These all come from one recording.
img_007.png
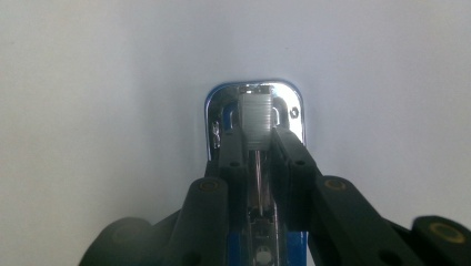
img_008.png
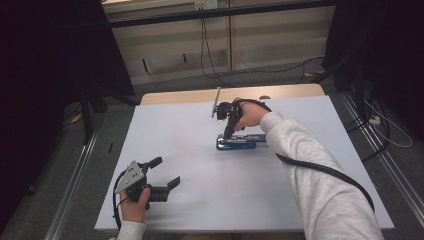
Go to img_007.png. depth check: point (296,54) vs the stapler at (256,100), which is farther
point (296,54)
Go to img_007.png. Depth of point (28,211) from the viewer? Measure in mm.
160
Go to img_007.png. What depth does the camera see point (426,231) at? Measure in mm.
55
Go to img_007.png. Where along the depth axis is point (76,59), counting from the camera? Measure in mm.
154
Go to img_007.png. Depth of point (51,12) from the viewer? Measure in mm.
154
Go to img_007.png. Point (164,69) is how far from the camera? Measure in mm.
151
